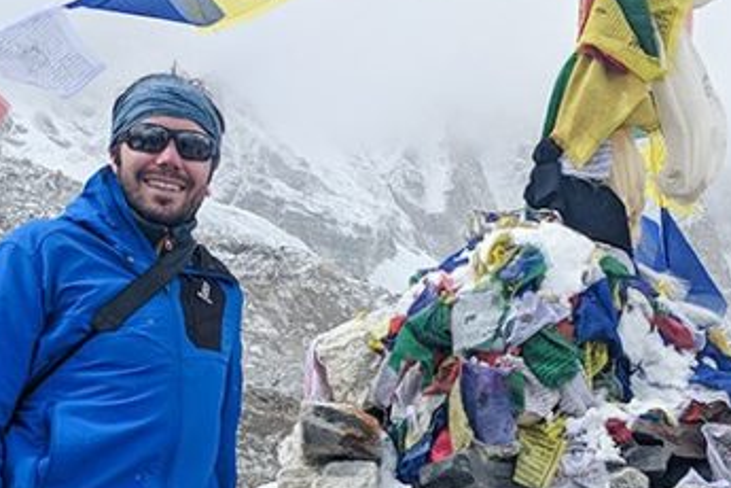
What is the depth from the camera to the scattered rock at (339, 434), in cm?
548.4
